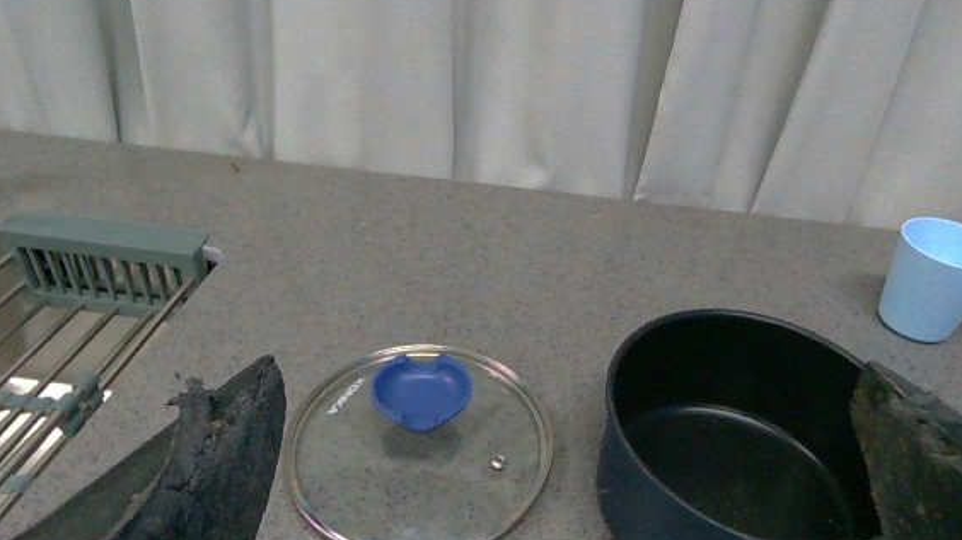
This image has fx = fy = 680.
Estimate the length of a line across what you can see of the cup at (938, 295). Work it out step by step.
Real size ~ 10.3 cm
Endpoints: (925, 341), (960, 224)
Apparent size = sqrt((960 - 925)**2 + (341 - 224)**2) = 122 px
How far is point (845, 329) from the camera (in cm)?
57.2
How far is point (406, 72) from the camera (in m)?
0.69
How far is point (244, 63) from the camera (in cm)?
72.1
